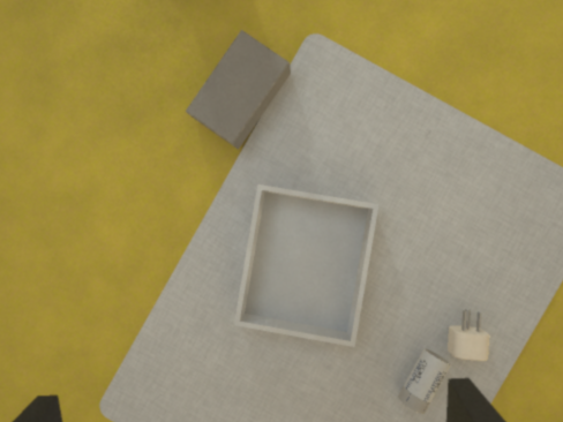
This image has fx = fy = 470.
From the camera, how far is the block at <239, 89>?
Answer: 0.410m
How far away does pixel <216, 354> sit from the point where this was shot?
Answer: 0.444m
Check whether the distance from the camera to the charger at <468, 339> is below 0.81m. (yes/no)
Answer: Yes
Please determine how far apart the battery at <423, 381> and the tray at <306, 265> are.
Answer: 0.143m
